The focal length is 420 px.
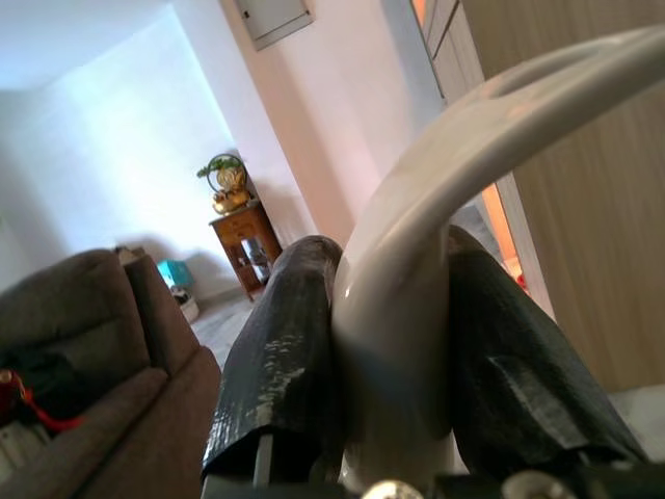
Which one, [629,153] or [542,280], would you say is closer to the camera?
[629,153]

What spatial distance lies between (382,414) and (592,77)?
0.268ft

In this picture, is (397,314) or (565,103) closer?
(397,314)

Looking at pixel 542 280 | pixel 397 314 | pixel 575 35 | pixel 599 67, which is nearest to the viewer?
pixel 397 314

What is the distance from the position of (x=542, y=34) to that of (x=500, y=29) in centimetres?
8.8

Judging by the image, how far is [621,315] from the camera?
1067 millimetres

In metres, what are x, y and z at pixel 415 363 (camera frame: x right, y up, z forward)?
(0.013, -0.019, 0.066)

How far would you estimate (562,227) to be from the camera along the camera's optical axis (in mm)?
1010

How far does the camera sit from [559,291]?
3.538 ft

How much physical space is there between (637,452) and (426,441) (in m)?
0.042

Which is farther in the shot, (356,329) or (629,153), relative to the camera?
(629,153)

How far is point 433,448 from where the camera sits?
2.76 inches

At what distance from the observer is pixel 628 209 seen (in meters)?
0.965

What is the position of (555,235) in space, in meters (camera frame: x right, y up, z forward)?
(0.541, 0.021, 1.022)

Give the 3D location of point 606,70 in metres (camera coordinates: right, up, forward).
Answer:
(0.057, 0.036, 0.088)

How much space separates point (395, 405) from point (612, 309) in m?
1.225

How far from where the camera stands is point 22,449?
3.423 ft

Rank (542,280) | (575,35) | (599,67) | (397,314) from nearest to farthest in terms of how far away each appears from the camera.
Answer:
(397,314) < (599,67) < (575,35) < (542,280)

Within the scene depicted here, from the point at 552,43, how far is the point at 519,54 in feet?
0.220

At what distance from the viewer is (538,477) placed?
2.92 inches

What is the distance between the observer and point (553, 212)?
1.002m

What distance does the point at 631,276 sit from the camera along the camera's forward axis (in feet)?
3.353
